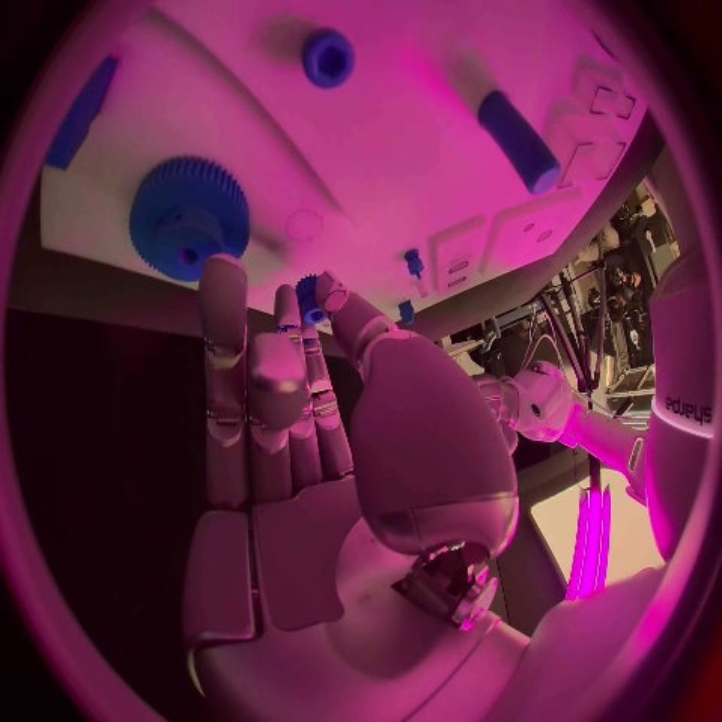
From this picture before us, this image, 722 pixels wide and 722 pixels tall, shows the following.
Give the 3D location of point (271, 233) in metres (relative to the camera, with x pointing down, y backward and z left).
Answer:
(-0.060, -0.105, 0.050)

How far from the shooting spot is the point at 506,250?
18.2cm

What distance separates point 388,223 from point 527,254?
23.2 cm

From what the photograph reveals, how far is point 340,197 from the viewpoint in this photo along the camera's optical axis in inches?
3.51

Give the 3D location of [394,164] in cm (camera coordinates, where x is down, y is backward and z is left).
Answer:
(-7.4, -7.8, -1.9)

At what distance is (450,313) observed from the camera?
1.296 feet

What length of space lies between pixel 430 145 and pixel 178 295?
0.18 metres

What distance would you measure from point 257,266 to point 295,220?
0.139 ft

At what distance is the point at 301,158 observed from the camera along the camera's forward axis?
0.07 m

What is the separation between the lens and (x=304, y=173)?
0.258ft

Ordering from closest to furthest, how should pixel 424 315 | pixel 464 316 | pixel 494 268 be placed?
pixel 494 268 < pixel 424 315 < pixel 464 316

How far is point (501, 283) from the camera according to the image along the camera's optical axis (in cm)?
30.3

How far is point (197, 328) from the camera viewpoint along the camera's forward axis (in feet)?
0.57

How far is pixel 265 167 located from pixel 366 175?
1.81 inches

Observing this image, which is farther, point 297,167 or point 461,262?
point 461,262

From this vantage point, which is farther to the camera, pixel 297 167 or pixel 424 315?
pixel 424 315

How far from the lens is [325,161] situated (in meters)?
0.07
